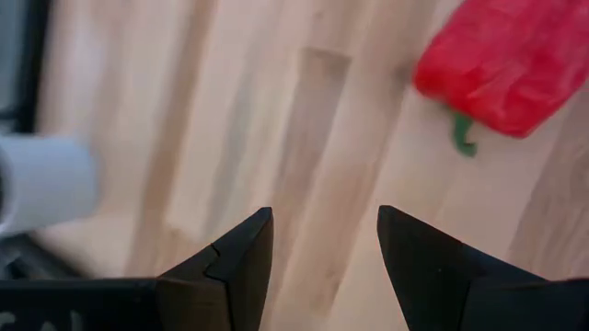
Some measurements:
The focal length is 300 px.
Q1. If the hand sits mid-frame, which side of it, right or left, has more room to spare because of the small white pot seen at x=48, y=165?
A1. Right

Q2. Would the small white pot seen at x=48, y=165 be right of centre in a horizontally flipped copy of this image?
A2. Yes

